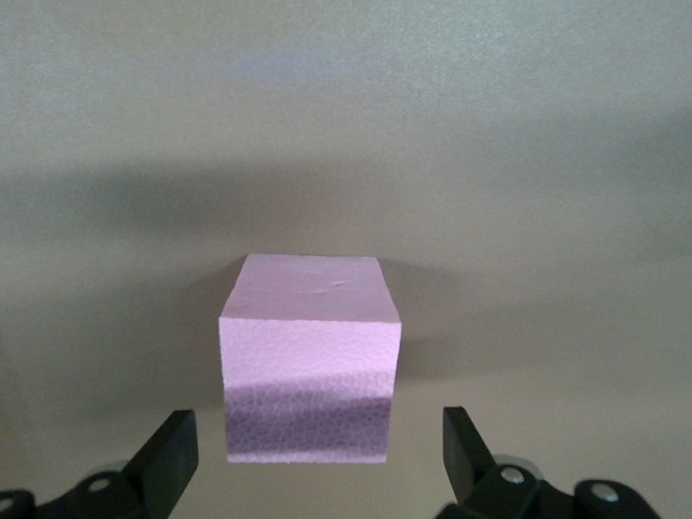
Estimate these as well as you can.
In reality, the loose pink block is 5.7 cm wide.
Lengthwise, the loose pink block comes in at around 8.1 cm.
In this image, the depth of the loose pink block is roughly 13.4 cm.
